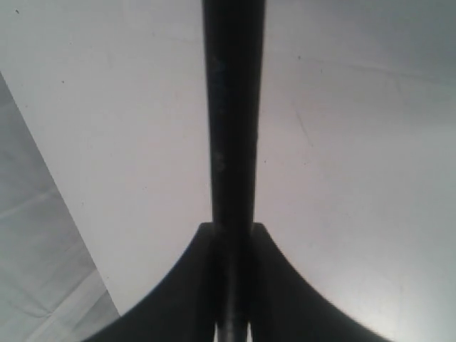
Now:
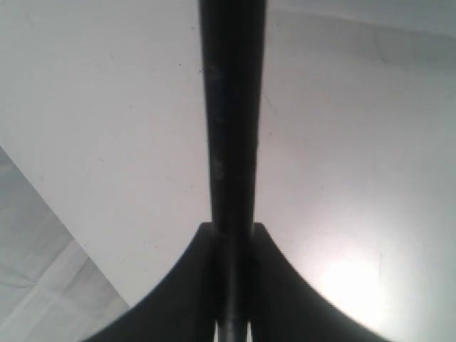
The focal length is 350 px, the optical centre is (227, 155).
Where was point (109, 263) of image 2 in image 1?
[126, 299]
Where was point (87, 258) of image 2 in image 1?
[104, 293]
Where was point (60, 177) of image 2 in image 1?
[98, 203]
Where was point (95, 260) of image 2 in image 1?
[112, 295]
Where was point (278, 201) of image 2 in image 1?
[308, 231]
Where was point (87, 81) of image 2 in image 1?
[146, 114]
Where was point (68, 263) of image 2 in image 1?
[83, 297]
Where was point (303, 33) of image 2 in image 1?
[344, 78]
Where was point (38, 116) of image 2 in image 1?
[92, 144]
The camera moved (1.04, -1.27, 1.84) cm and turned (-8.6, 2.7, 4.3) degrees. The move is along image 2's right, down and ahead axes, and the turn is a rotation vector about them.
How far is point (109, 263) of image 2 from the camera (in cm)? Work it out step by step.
Match in image 1: (126, 299)
Lens distortion: small
Corrected for the turn = (126, 299) rotated by (8.6, -2.7, -4.3) degrees = (122, 250)
Shift in x = 122 − 109 = 13 px
Pixels from centre = 122 − 227 = -105 px
Depth = (focal length × move right − pixels from centre × move ahead) / shift = (350 × 1.04 − (-105) × 1.84) / 13 = (364 − (-193.2)) / 13 = 557.2 / 13 = 42.9 cm
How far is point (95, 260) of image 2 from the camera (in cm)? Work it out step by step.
Match in image 1: (112, 295)
Lens distortion: small
Corrected for the turn = (112, 295) rotated by (8.6, -2.7, -4.3) degrees = (108, 247)
Shift in x = 108 − 95 = 13 px
Pixels from centre = 108 − 227 = -119 px
Depth = (focal length × move right − pixels from centre × move ahead) / shift = (350 × 1.04 − (-119) × 1.84) / 13 = (364 − (-218.96)) / 13 = 582.96 / 13 = 44.8 cm
